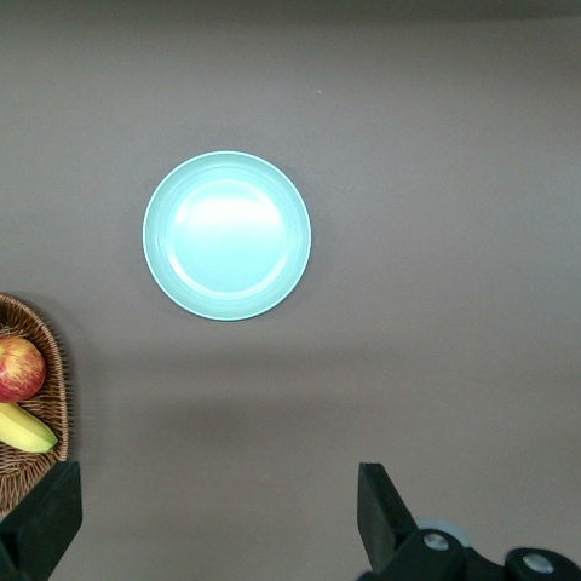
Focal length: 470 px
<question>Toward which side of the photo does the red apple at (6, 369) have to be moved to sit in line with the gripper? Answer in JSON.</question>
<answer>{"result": "right"}</answer>
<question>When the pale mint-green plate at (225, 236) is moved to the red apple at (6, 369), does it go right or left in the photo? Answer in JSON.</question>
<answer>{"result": "left"}</answer>
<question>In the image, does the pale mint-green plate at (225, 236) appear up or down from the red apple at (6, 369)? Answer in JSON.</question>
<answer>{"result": "up"}</answer>
